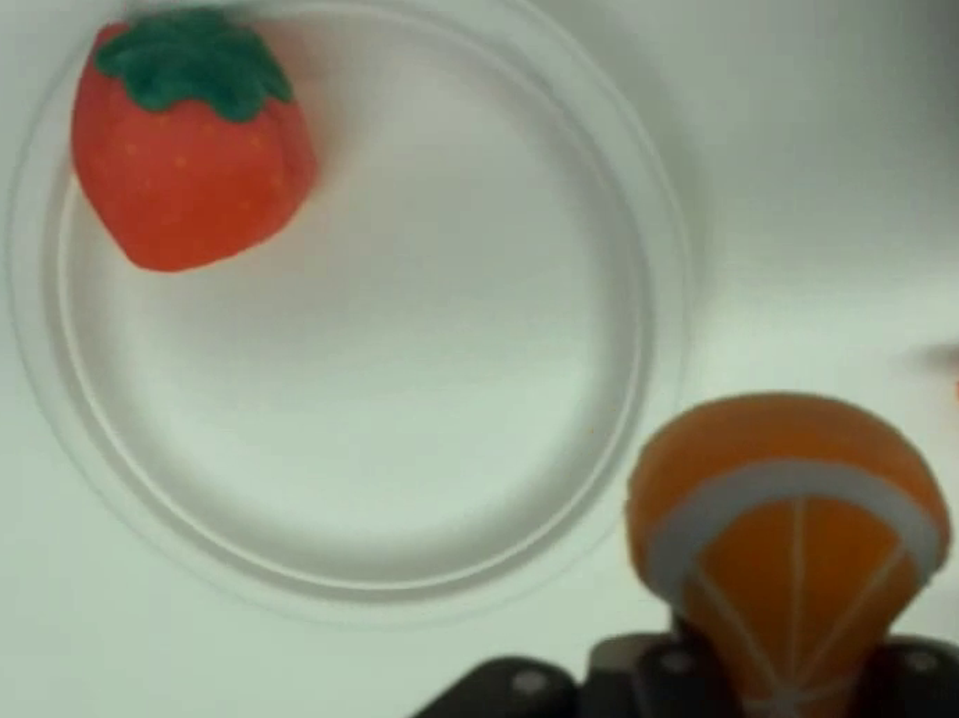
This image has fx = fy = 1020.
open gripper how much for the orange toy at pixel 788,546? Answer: 0.041 m.
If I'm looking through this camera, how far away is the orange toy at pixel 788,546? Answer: 0.136 m.
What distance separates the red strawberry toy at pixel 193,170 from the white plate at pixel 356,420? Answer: 0.085 m.
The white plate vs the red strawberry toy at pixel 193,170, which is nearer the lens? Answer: The red strawberry toy.
